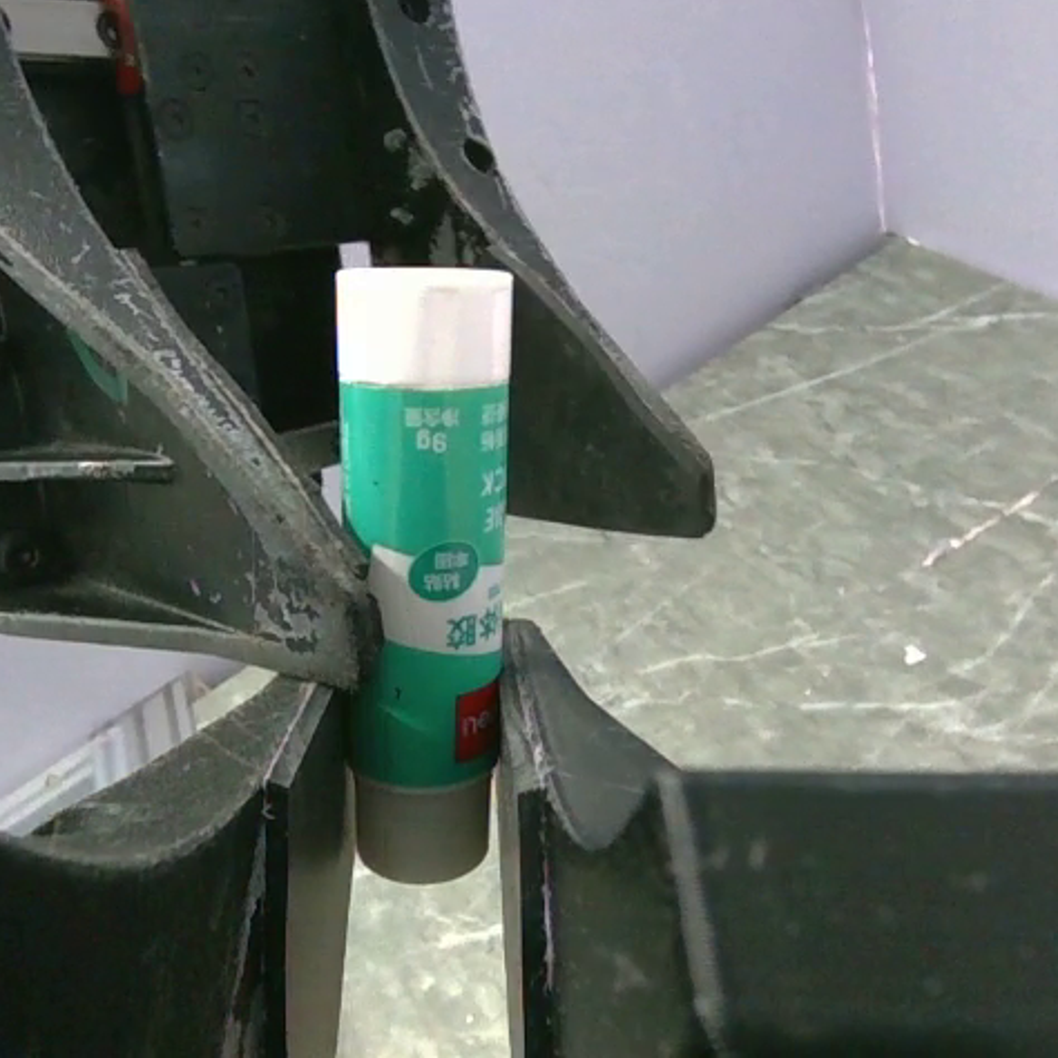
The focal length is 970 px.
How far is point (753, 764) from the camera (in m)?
0.545
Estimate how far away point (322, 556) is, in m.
0.107
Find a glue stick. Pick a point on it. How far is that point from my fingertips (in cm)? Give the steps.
Where the fingertips would meet: at (435, 639), depth ≈ 14.9 cm
Glue stick: at (425, 545), depth ≈ 10.9 cm
Ahead = object depth − fingertip depth = 10.9 − 14.9 = -4.0 cm
Right of the fingertips ≈ 0.0 cm
Down from the fingertips ≈ -1.6 cm
Distance = √(ahead² + right² + down²) = √((-4.0)² + 0.0² + (-1.6)²) = 4.3 cm
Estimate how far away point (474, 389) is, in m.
0.106
